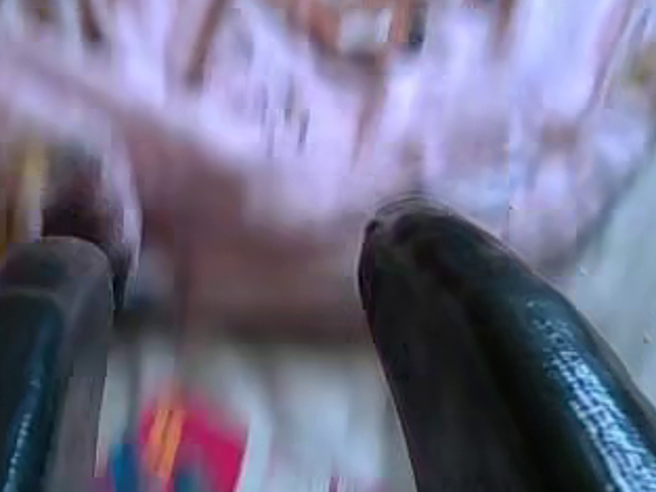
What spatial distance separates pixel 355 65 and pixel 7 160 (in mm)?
273

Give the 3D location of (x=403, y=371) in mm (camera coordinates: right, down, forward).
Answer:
(8, 14, 93)

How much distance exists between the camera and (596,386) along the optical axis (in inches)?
2.54

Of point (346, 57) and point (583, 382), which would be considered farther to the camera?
point (346, 57)

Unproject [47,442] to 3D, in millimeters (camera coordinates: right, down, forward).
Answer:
(-21, 14, 60)

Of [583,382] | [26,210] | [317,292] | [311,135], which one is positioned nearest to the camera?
[583,382]

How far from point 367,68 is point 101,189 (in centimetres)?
25.0

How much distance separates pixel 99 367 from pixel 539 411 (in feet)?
0.157

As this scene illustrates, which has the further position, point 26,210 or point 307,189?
point 307,189

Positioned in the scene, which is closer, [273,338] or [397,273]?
[397,273]

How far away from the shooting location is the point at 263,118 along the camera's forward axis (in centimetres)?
53.1

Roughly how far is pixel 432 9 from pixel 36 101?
32.2cm

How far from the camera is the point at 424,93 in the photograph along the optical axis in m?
0.559

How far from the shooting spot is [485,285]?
0.077 meters

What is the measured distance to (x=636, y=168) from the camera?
54.0 cm

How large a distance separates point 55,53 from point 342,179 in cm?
17.2

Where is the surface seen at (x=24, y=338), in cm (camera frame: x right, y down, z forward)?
(-2.5, 0.8, 6.7)

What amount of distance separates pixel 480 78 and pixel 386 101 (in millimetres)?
65

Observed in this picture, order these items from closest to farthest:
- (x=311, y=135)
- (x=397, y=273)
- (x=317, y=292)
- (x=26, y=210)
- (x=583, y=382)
(x=583, y=382)
(x=397, y=273)
(x=26, y=210)
(x=317, y=292)
(x=311, y=135)

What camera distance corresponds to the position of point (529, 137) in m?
0.526

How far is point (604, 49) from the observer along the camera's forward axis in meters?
0.593

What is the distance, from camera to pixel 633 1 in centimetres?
62.6

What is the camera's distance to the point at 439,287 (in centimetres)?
8.1
